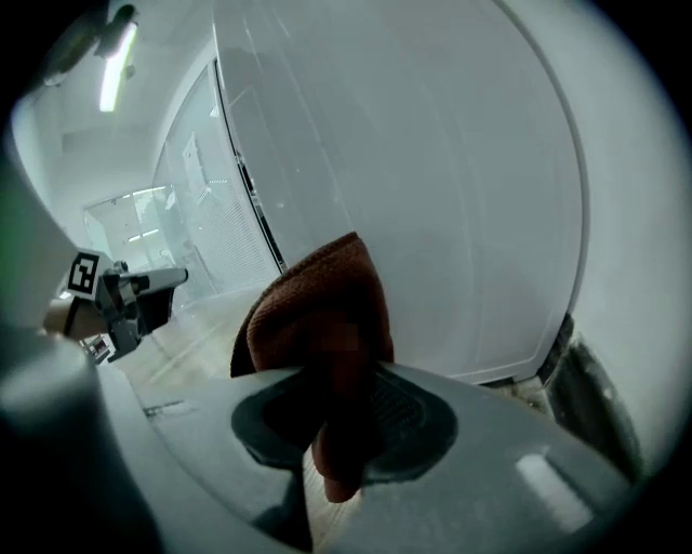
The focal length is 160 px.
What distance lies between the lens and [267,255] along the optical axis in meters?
1.145

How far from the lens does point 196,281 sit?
75.05 inches

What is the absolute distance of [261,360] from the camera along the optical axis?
84mm

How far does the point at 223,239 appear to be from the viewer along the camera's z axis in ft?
4.194

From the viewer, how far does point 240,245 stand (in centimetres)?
121.5

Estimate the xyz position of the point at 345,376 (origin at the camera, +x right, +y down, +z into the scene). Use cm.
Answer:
(-0.2, 5.7, 8.8)

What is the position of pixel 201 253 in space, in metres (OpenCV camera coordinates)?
(-1.754, -0.297, 1.547)

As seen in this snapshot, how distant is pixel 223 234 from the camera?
1.247 m

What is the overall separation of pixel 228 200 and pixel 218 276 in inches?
37.02

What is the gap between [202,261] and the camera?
1595 millimetres

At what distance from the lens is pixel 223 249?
4.394 ft

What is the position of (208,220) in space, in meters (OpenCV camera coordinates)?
(-1.385, -0.575, 1.263)

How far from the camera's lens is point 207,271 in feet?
5.391
